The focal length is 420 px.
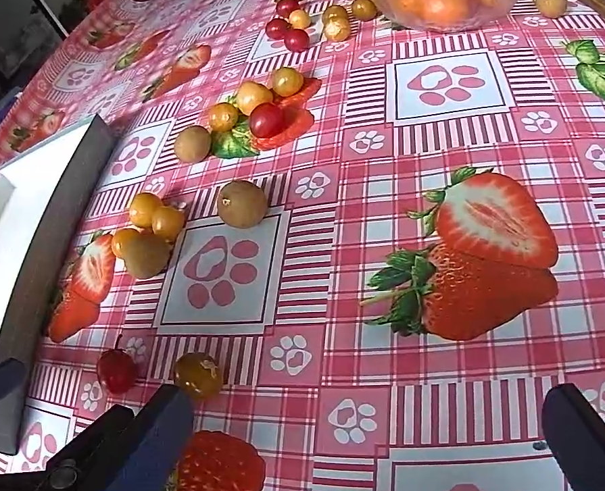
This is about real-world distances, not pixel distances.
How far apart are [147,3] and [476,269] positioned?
79.5 centimetres

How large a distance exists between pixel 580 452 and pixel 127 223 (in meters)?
0.289

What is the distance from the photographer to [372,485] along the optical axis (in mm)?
133

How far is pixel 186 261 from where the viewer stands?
233 millimetres

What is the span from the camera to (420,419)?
14.0 centimetres

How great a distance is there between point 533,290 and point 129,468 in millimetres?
153

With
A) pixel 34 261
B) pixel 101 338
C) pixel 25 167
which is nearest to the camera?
pixel 101 338

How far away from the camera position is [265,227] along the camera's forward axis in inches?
8.79

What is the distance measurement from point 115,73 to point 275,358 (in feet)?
1.609

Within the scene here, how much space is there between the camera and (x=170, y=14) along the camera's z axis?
22.13 inches

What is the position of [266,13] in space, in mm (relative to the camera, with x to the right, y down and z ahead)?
(-47, -253, 404)

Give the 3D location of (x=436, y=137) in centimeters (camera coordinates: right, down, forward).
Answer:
(7.1, -6.0, 21.3)

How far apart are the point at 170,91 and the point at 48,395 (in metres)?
0.286

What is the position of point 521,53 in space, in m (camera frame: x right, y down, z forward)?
(0.140, -0.132, 0.228)

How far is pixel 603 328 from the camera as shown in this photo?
0.128 meters

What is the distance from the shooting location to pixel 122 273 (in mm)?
252

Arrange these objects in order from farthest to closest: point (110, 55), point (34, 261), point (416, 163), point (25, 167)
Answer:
point (110, 55) → point (25, 167) → point (34, 261) → point (416, 163)

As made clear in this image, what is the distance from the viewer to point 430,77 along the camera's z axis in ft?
0.802

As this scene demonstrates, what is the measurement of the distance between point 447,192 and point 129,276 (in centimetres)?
19.4

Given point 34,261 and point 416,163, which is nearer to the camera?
point 416,163

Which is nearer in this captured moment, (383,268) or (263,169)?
(383,268)

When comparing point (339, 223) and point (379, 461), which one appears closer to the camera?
point (379, 461)

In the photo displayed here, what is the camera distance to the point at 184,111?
1.102 ft
